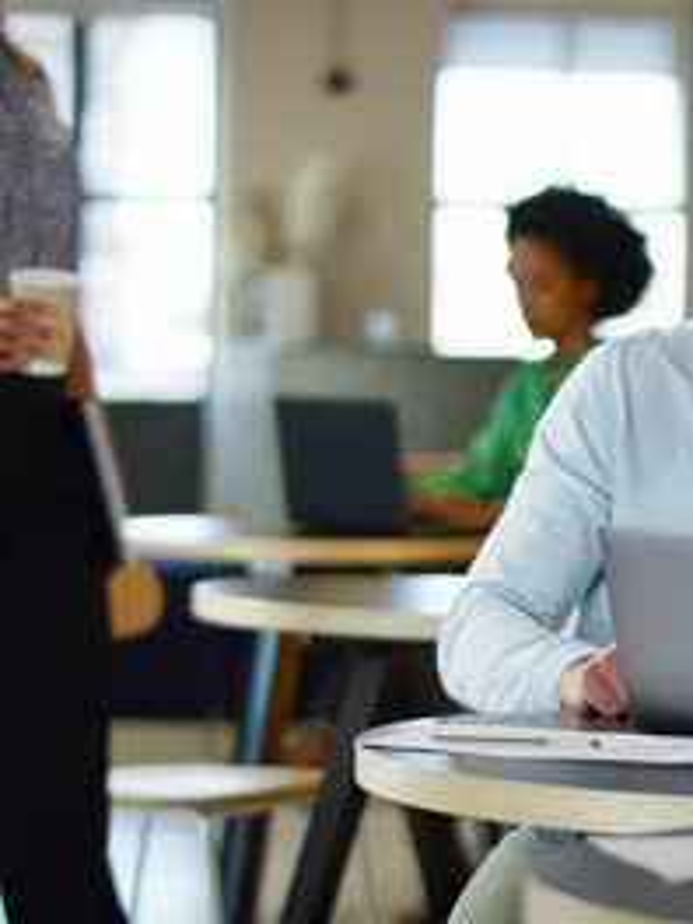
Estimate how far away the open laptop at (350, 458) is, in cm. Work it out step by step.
Edge pixels: (342, 398), (342, 536)
Physical size parallel to the image plane ≈ 22.9 cm
Size in the image = 536 - 398 = 138 px
Focal length ≈ 3570 px
Distance from the camera = focal length × physical size / size in the image = 3570 × 22.9 / 138 = 592.4 cm
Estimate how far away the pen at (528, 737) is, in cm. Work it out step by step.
Edge pixels: (428, 736), (606, 736)
Physical size parallel to the image plane ≈ 15.5 cm
Size in the image = 606 - 428 = 178 px
Distance from the camera = focal length × physical size / size in the image = 3570 × 15.5 / 178 = 310.9 cm
